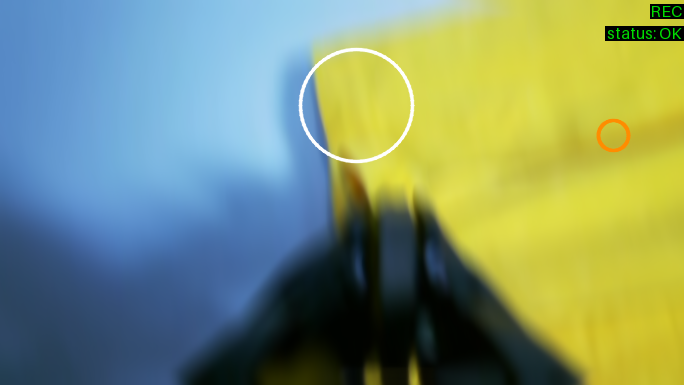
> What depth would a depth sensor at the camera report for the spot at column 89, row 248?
around 24.2 centimetres
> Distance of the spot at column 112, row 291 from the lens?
around 23.7 centimetres
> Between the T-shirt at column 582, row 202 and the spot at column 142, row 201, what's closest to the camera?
the T-shirt at column 582, row 202
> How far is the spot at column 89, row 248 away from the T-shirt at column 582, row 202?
around 24.4 centimetres
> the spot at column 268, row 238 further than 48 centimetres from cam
nope
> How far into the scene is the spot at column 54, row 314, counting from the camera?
around 24.6 centimetres
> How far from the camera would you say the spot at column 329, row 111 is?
around 20.4 centimetres
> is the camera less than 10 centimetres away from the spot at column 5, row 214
nope
